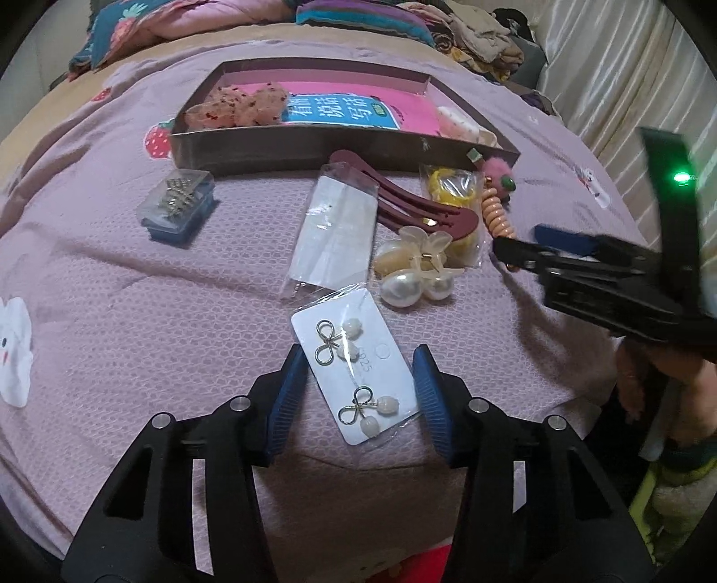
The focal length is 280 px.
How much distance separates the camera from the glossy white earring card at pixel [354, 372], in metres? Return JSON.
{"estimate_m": 0.109}
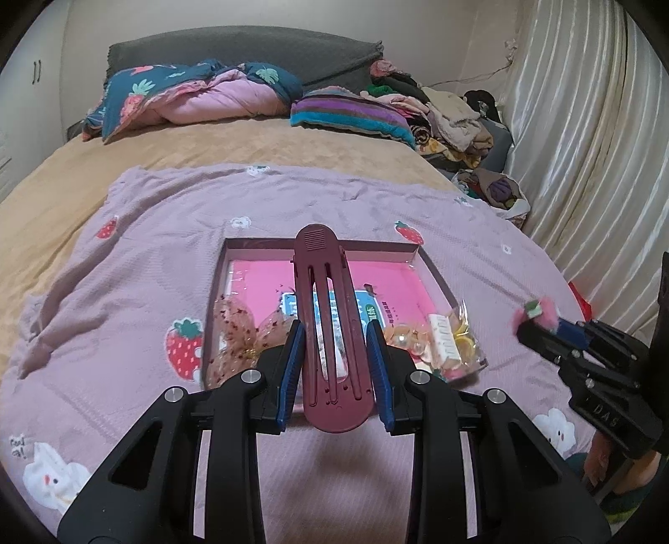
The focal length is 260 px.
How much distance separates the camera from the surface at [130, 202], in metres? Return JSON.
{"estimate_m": 0.360}
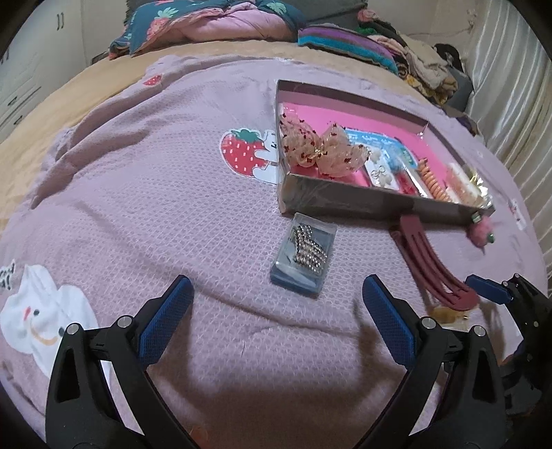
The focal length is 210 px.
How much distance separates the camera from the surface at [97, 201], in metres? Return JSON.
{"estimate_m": 0.144}
